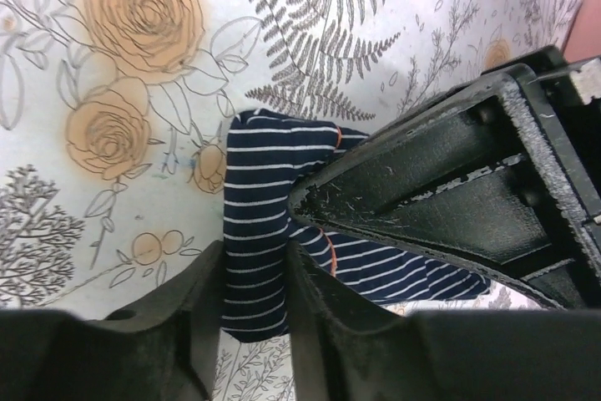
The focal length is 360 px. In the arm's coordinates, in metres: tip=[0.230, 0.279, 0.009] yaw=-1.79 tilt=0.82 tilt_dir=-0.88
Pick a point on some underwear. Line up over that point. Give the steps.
Underwear: at (257, 175)
Going straight down, the gripper lands at: (253, 248)
Error right in the picture ≈ 0.002 m
Error up in the picture ≈ 0.030 m
Picture right, in the arm's axes = (cos(yaw), sin(yaw)) = (cos(-1.79), sin(-1.79)) = (-0.217, -0.976)
Picture up, in the arm's axes = (-sin(yaw), cos(yaw)) = (0.976, -0.217)
Move = error right * picture right + error up * picture up = 0.002 * (-0.217, -0.976) + 0.030 * (0.976, -0.217) = (0.029, -0.008) m
New position = tip + move = (0.230, 0.279) + (0.029, -0.008) = (0.259, 0.271) m
Distance to move = sqrt(0.029^2 + (-0.008)^2) = 0.030 m
Lined up before moving (within 0.02 m)? 0.030 >= 0.02, so no
